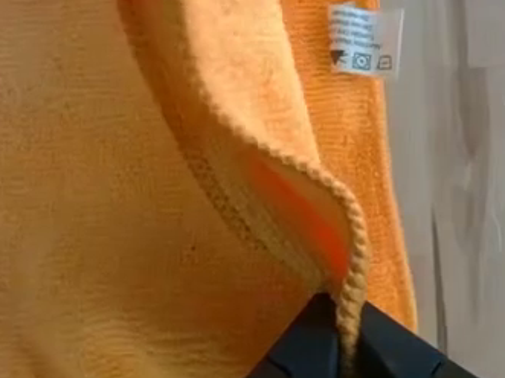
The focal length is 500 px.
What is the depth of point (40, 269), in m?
0.134
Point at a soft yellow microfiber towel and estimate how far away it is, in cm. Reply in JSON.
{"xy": [104, 186], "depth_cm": 13.8}
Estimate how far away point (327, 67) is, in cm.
15.2
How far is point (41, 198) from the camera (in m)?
0.135
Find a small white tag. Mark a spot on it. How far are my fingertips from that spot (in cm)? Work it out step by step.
Where the fingertips would meet: at (351, 316), depth ≈ 10.9 cm
Small white tag: at (365, 29), depth ≈ 15.3 cm
Forward = object depth − fingertip depth = 15.3 − 10.9 = 4.4 cm
Right of the fingertips ≈ 0.9 cm
Down from the fingertips ≈ -8.1 cm
Straight-line distance = √(forward² + right² + down²) = √(4.4² + 0.9² + (-8.1)²) = 9.3 cm
